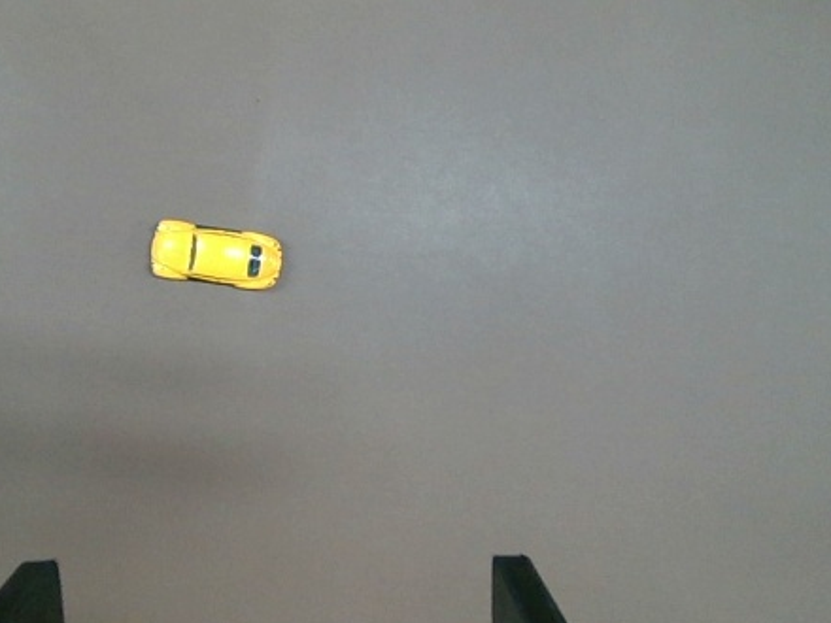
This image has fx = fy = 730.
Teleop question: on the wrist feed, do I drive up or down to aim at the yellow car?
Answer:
up
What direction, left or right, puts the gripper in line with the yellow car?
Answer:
left
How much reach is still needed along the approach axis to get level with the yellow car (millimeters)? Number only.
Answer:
419
